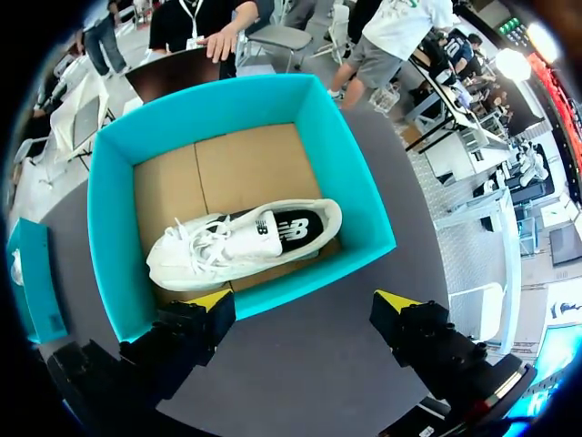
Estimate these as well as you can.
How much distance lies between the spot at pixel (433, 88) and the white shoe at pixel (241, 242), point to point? Roughly 160.2 cm.
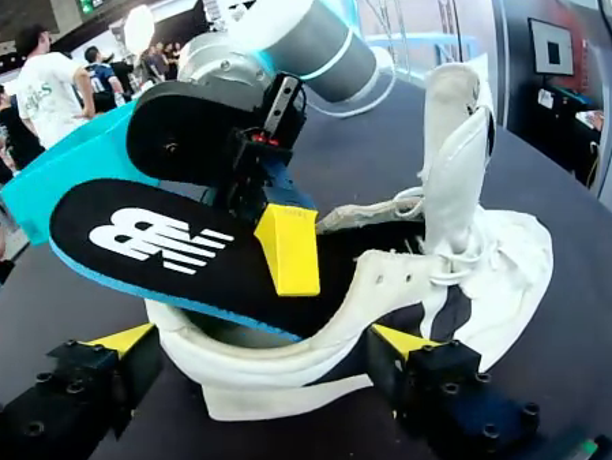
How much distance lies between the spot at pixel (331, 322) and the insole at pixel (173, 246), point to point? Roughly 7.1 cm.
